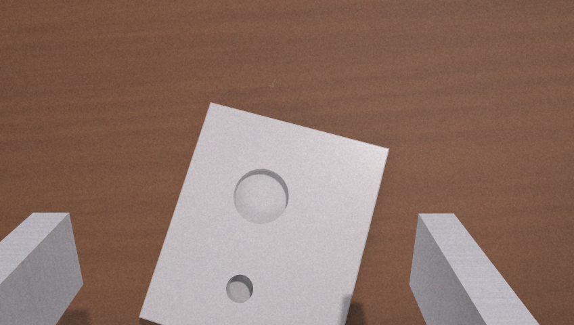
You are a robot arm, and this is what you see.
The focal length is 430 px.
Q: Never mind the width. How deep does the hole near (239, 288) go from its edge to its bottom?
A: 0.7 centimetres
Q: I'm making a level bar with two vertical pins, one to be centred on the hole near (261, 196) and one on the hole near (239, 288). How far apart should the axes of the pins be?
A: 3.8 centimetres
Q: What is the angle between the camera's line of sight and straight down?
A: 12°
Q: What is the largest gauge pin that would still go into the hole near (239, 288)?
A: 1.1 centimetres
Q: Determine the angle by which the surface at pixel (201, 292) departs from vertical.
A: 90°
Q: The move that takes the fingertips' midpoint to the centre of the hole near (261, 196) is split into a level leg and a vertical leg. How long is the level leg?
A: 2.2 centimetres
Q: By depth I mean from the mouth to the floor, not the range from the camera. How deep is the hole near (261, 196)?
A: 0.4 centimetres
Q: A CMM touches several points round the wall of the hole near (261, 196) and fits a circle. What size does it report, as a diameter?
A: 2.3 centimetres
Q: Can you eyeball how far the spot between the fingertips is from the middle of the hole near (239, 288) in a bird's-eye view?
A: 2.0 centimetres
